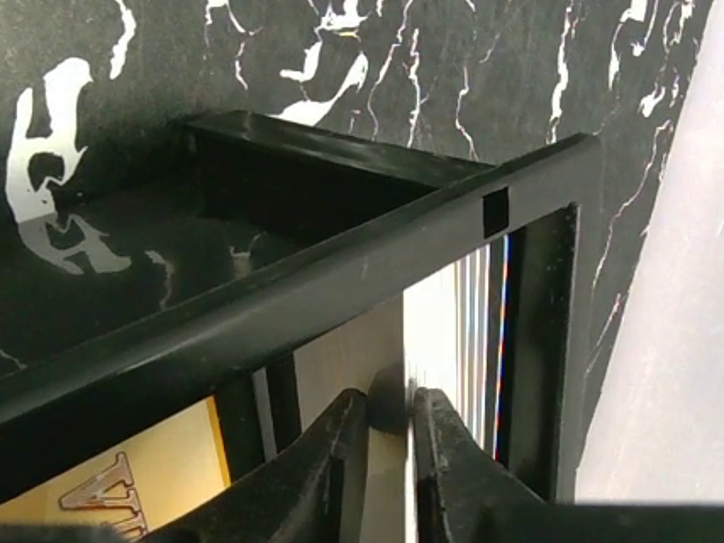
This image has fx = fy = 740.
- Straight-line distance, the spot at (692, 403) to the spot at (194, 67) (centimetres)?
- 31.6 centimetres
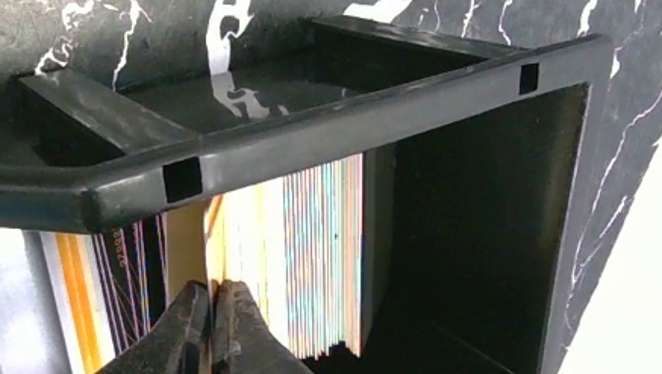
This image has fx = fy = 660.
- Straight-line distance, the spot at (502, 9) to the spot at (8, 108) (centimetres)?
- 18.9 centimetres
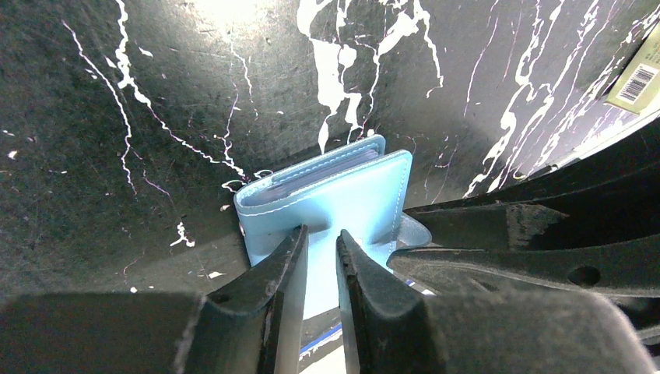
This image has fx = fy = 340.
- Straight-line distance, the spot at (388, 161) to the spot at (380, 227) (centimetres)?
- 4.4 centimetres
